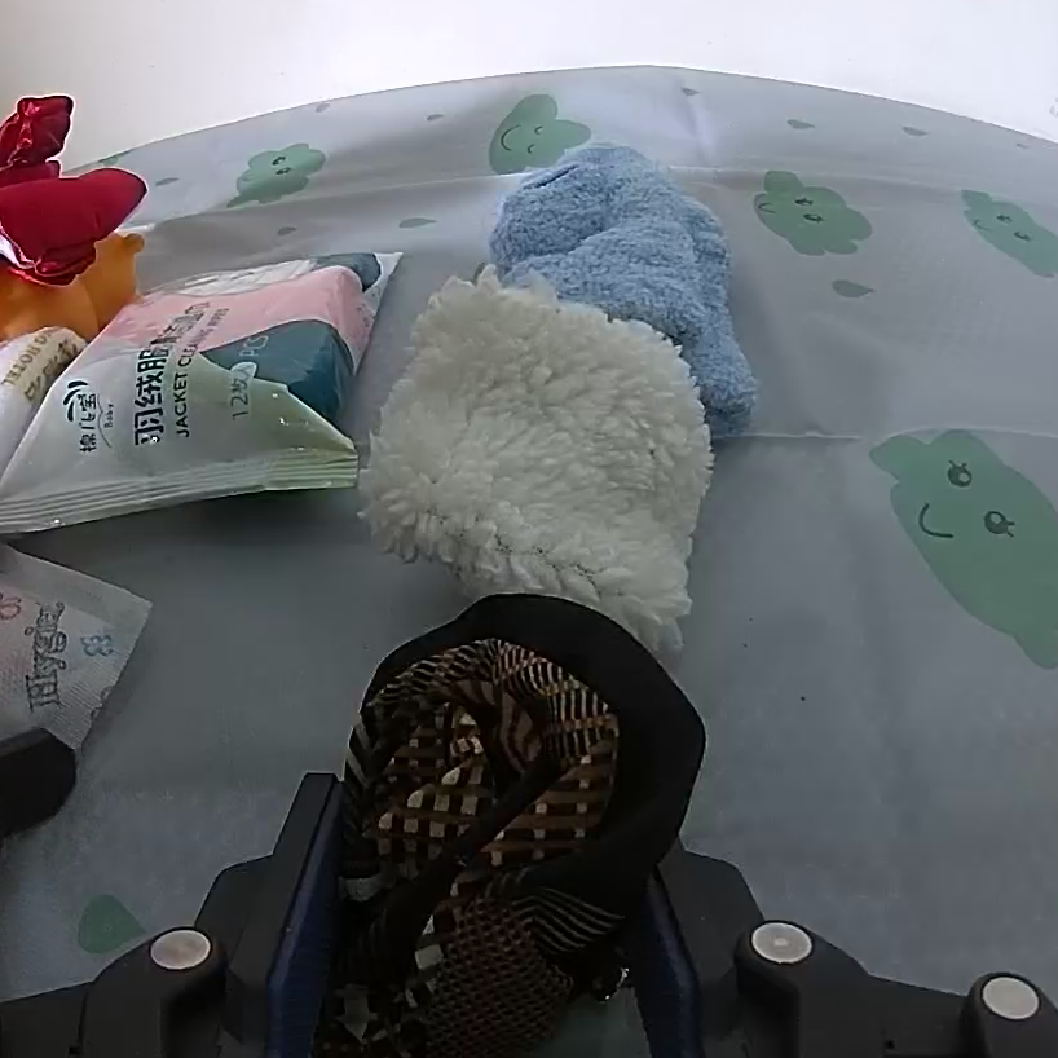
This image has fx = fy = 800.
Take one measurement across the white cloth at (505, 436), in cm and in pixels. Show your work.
Physical size ≈ 5.8 cm
Endpoints: (387, 399), (701, 499)
Size in the image = √((701 - 387)² + (499 - 399)²) = 330 px
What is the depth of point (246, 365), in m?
0.17
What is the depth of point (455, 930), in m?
0.09
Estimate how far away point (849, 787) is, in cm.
12.1
